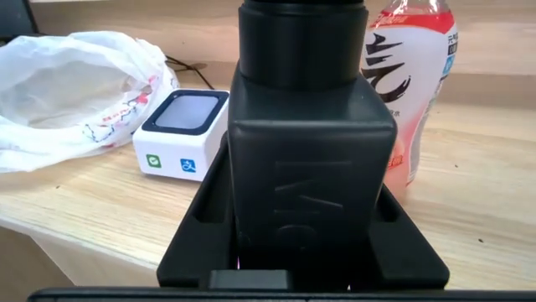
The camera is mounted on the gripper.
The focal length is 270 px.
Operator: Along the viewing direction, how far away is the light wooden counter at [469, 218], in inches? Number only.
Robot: 10.4
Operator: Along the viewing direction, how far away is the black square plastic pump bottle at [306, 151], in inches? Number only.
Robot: 2.3
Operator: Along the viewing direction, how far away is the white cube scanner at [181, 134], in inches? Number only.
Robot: 11.9
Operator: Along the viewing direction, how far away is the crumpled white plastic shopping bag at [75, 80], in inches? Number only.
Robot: 20.9
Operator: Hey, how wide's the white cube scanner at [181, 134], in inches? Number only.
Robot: 3.8
